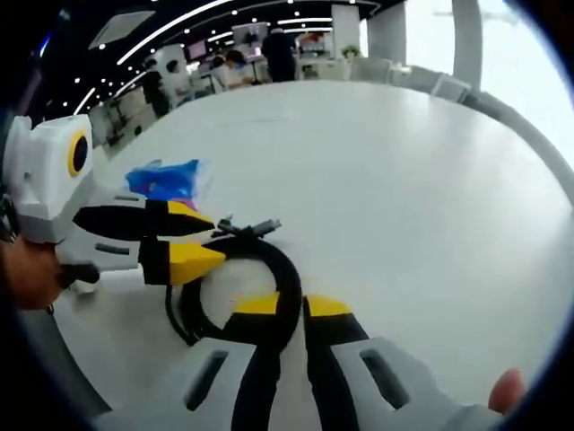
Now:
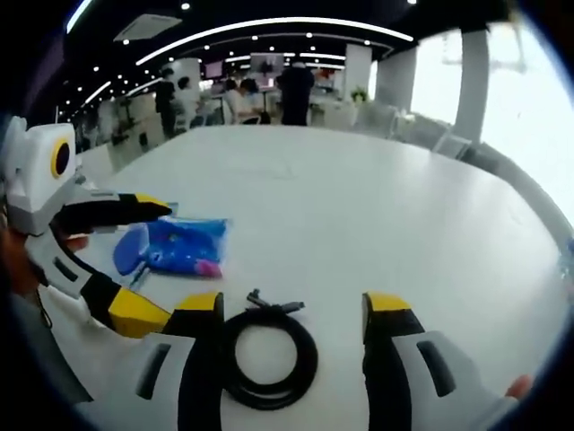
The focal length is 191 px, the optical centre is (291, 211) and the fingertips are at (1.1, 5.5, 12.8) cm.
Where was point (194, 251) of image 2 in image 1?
[170, 192]
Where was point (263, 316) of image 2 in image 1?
[235, 246]
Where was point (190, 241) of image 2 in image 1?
[168, 185]
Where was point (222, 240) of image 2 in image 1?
[196, 175]
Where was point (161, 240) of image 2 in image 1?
[143, 190]
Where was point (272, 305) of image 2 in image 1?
[242, 229]
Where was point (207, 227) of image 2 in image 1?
[181, 166]
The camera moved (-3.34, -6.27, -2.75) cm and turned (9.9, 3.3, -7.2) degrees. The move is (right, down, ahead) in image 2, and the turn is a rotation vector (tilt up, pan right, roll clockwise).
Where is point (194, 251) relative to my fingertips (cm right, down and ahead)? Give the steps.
Same point in image 1: (170, 192)
Lens distortion: too large to triangulate
Estimated depth ≈ 23.0 cm
Right of the camera ≈ -13.1 cm
Down from the camera ≈ 5.5 cm
Offset = (right, down, depth) - fingertips = (-13.1, 5.5, 23.0) - (1.1, 5.5, 12.8) = (-14.2, 0.0, 10.2) cm
Between the fingers? no
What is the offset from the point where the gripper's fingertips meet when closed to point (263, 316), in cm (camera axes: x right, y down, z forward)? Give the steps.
Same point in image 1: (235, 246)
Lens distortion: large, but it has little effect on this depth
With the camera's turn undone = (235, 246) rotated by (-9.9, -3.3, 7.2) degrees = (214, 274)
Shift in x = 214 - 263 = -49 px
Pixels from centre = 214 - 291 = -77 px
Depth = (focal length × move right - pixels from centre × move ahead) / shift = (191 × (-3.34) - (-77) × (-2.75)) / (-49) = (-637.94 - 211.75) / (-49) = -849.69 / (-49) = 17.3 cm
Right of the camera ≈ -2.9 cm
Down from the camera ≈ 10.8 cm
Offset = (right, down, depth) - fingertips = (-2.9, 10.8, 17.3) - (1.1, 5.5, 12.8) = (-4.0, 5.3, 4.5) cm
Between the fingers? no
